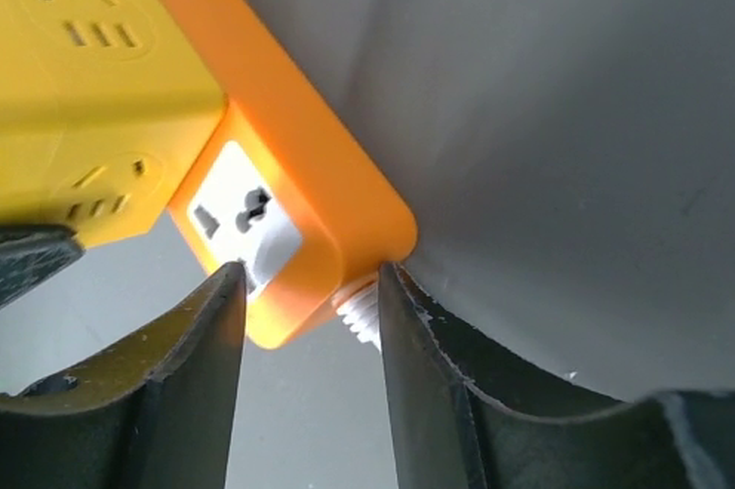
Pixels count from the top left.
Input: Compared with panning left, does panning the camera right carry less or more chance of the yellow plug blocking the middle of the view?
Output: Less.
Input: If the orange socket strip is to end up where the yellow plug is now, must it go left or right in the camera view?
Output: Left.
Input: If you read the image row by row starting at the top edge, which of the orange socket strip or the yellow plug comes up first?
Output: The yellow plug.
